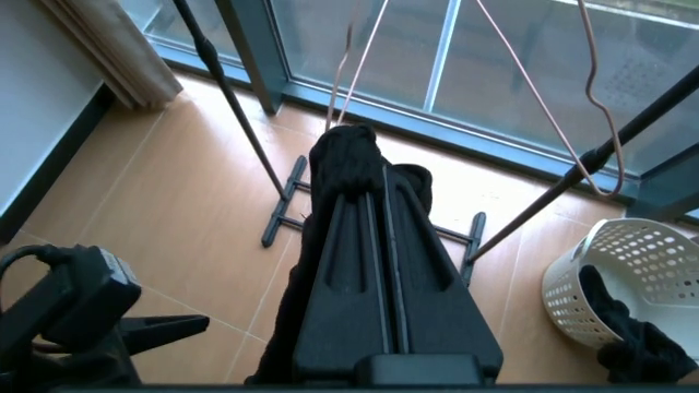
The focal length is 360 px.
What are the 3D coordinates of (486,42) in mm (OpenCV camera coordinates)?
(437, -484, 1092)

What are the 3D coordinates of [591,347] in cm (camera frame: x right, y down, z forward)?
(85.4, 52.2, 121.8)

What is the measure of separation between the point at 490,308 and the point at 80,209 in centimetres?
172.2

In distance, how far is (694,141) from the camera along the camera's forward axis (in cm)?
112.2

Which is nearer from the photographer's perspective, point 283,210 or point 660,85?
point 660,85

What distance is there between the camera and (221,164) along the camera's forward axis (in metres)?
1.556

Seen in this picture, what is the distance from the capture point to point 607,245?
122.3 cm

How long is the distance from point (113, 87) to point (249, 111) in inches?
24.93

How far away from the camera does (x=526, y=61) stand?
3.601 ft

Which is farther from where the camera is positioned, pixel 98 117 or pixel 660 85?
pixel 98 117

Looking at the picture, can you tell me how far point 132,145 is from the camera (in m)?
1.629

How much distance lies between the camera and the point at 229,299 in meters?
1.330

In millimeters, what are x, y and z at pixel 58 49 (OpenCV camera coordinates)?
(-1203, -621, 1471)

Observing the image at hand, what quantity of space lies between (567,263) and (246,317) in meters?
1.094

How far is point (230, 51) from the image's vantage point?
1.674 metres

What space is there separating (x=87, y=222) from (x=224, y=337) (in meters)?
0.793

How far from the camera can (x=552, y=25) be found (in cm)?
96.9

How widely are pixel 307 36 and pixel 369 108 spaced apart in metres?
0.390

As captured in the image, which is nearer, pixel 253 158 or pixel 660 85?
pixel 660 85

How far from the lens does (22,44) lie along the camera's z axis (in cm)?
135.0

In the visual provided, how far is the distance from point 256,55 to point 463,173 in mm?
943
